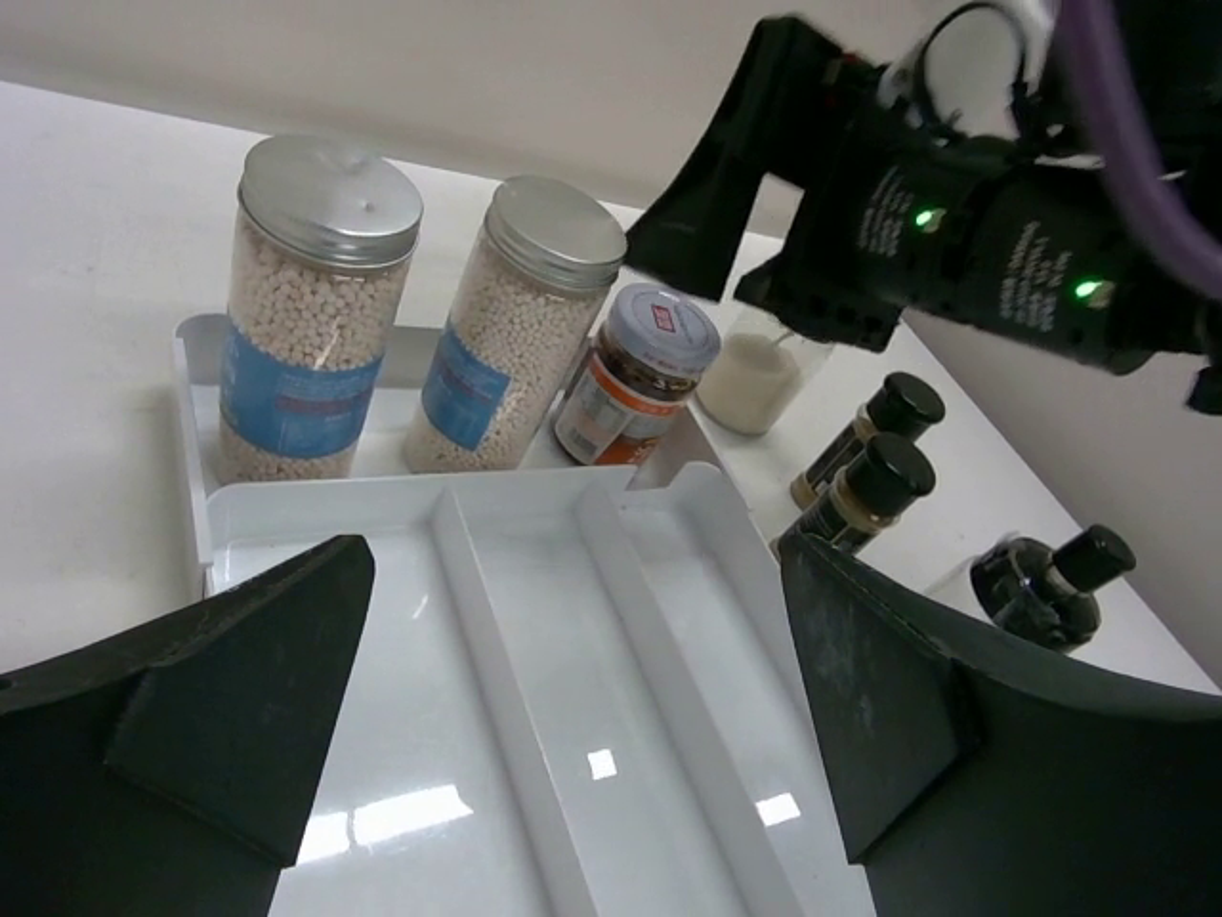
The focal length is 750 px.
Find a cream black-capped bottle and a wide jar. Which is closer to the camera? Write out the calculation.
Cream black-capped bottle: pixel (905, 405), depth ≈ 42.8 cm
Wide jar: pixel (646, 362), depth ≈ 37.1 cm
Compare the depths: 37.1 < 42.8
Closer to the camera: wide jar
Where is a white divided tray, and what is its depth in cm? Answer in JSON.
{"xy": [575, 736], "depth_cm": 31.7}
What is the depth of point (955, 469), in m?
0.623
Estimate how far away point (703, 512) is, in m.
0.429
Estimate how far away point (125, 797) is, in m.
0.075
